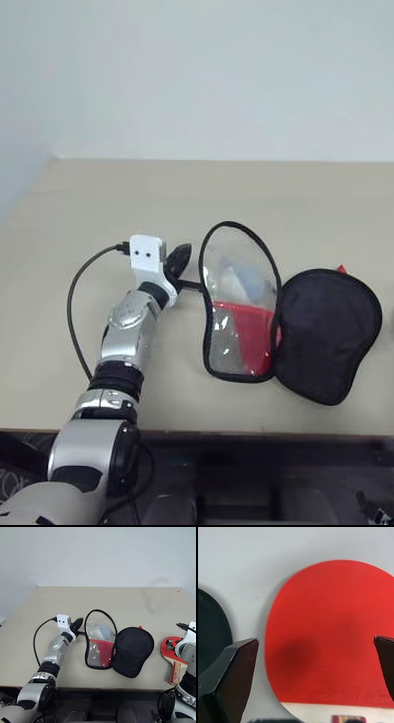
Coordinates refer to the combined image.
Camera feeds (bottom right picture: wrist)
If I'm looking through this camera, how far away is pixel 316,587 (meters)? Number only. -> 0.180
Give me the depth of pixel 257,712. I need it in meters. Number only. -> 0.150
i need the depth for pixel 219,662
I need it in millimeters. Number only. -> 69
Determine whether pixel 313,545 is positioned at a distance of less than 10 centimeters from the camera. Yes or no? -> No.
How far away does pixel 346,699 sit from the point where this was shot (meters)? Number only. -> 0.144
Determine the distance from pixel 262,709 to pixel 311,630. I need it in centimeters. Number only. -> 8.1
